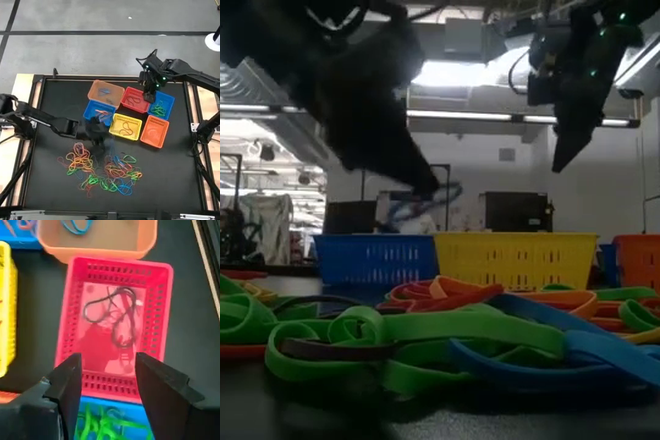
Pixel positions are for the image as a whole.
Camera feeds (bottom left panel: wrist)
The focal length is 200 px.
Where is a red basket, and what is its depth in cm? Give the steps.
Pixel: (159, 311)
Edge pixels: (104, 398), (122, 260)
Size in pixels = sqrt((122 - 104)^2 + (398 - 260)^2) = 139 px
Actual size: about 15.0 cm
Depth = focal length * actual size / size in pixels = 200 * 15.0 / 139 = 21.6 cm
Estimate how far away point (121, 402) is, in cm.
21.5
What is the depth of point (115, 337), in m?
0.27
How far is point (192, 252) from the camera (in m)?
0.27
